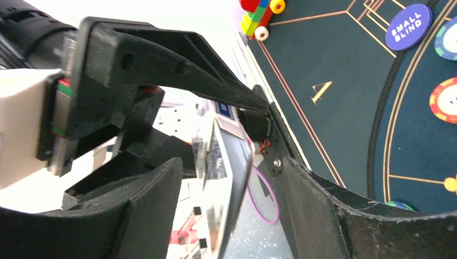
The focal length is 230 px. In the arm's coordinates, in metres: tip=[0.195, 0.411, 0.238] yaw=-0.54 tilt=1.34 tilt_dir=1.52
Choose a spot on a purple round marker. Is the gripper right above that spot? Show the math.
Purple round marker: at (408, 28)
Going straight down, the gripper lands at: (229, 174)
Offset right in the image ~ 0.026 m
Offset up in the image ~ 0.158 m
Image right, in the arm's axes = (cos(yaw), sin(yaw)) = (cos(-0.54), sin(-0.54)) = (0.858, -0.514)
Image up, in the arm's axes = (-sin(yaw), cos(yaw)) = (0.514, 0.858)
Move = offset right * image right + offset up * image up = 0.026 * (0.858, -0.514) + 0.158 * (0.514, 0.858) = (0.104, 0.122) m
Goal = tip + move = (0.195, 0.411) + (0.104, 0.122) = (0.299, 0.533) m
Distance to move = sqrt(0.104**2 + 0.122**2) = 0.160 m
Lined up (within 0.02 m)? 0.160 >= 0.02, so no
